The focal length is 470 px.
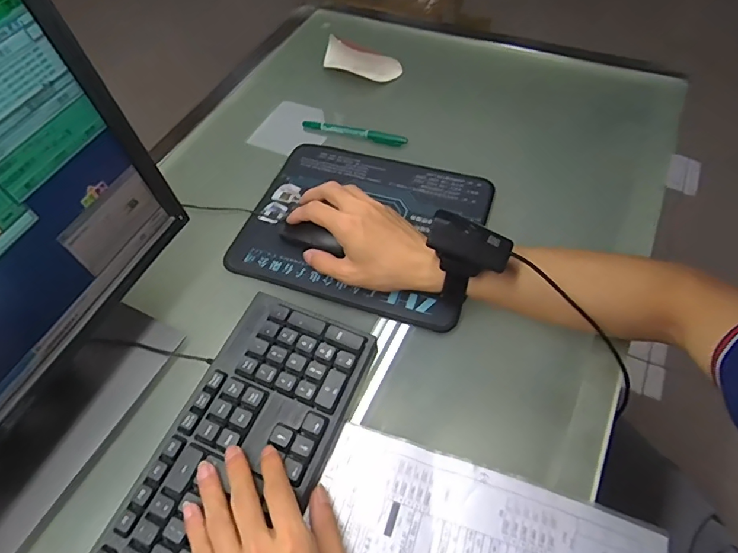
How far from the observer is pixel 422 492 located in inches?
14.67

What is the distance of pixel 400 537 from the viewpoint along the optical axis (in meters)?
0.355

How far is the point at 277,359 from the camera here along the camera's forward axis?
1.373ft

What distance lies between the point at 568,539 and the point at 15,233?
0.440 meters

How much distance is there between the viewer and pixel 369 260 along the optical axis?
0.441 metres

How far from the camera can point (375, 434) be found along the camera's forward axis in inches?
15.70

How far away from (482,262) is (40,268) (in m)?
0.387

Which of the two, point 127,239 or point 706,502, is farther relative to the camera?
point 706,502

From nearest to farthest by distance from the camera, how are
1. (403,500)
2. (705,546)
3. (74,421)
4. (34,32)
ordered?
(34,32) < (403,500) < (74,421) < (705,546)

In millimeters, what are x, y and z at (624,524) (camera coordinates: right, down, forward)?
(191, 185, 355)

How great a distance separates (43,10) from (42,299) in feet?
0.802

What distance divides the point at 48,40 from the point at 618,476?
0.721 metres

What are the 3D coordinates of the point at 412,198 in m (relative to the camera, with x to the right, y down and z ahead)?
(0.049, -0.089, 0.543)

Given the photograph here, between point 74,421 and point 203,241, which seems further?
point 203,241

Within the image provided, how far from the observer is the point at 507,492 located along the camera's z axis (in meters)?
0.360

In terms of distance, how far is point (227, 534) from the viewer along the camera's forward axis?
0.321 metres

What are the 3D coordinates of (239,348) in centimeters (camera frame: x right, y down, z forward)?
(-11.7, 6.5, 42.6)

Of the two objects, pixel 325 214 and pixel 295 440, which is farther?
pixel 325 214

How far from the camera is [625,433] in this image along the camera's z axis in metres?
0.623

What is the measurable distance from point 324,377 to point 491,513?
167 millimetres

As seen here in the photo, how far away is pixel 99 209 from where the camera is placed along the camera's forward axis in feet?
1.194

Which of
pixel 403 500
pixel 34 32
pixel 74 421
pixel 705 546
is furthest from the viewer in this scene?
pixel 705 546

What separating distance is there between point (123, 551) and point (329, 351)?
0.687 ft
